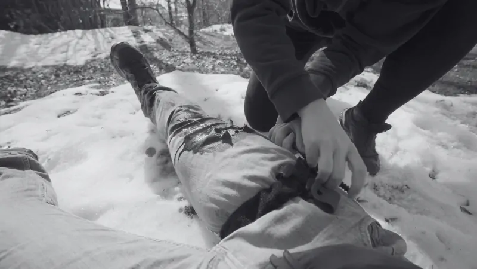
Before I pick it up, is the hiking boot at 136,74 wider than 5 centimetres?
Yes
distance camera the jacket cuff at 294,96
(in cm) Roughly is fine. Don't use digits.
Fifty-eight centimetres
